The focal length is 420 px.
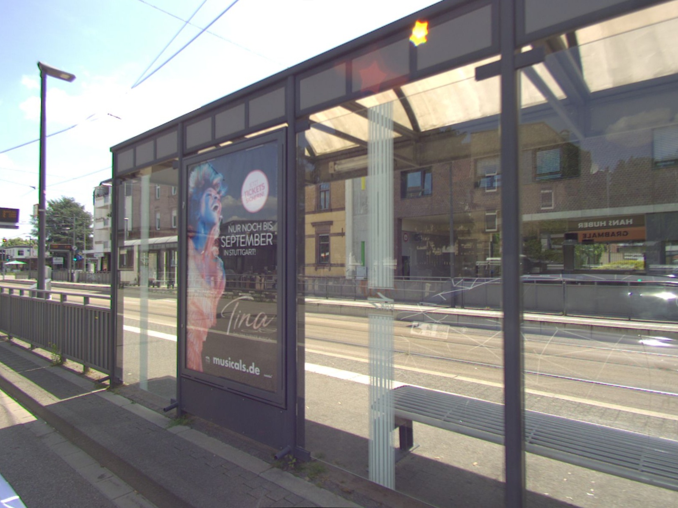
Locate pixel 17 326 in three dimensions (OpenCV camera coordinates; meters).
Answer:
(-5.55, 1.21, 6.93)

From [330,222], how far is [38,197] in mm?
6390

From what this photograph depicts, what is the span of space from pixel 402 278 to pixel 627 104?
2.28m

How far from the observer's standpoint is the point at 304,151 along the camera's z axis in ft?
9.23

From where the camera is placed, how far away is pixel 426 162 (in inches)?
162

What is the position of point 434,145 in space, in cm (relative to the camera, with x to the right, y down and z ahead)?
(91, -102, 415)

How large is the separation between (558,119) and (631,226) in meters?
25.8

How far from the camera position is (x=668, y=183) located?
18.4 meters

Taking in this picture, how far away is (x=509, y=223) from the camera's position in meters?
1.96

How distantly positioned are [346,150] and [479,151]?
71.0 inches

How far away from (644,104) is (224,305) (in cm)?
1648

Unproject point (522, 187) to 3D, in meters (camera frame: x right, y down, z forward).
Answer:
(0.79, -0.28, 1.88)

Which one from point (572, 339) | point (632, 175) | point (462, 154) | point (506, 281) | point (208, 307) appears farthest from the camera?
point (632, 175)

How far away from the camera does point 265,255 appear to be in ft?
9.68

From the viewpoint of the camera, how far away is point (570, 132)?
3.47 meters

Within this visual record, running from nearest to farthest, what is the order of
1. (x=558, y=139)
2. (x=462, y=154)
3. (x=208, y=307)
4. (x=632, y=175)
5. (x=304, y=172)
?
(x=304, y=172) → (x=558, y=139) → (x=462, y=154) → (x=208, y=307) → (x=632, y=175)

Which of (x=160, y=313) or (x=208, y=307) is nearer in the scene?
(x=160, y=313)

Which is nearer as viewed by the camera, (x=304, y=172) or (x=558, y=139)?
(x=304, y=172)

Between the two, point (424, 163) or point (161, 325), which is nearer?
point (424, 163)

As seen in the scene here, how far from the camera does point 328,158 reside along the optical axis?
2429 mm

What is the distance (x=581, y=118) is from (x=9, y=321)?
8.99 meters

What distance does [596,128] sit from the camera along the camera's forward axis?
10.9 ft

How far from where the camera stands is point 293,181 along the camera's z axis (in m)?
2.77
